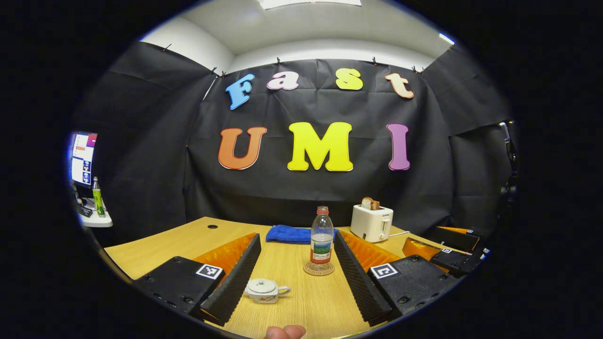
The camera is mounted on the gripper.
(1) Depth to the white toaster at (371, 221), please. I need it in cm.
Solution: 51.4
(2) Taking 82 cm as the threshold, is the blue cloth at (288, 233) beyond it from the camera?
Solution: nope
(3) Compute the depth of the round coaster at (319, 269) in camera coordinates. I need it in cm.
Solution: 35.0
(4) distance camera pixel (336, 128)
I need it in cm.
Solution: 78.6
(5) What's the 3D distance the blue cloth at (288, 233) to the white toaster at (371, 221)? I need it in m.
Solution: 0.364
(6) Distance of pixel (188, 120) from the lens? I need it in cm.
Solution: 77.9
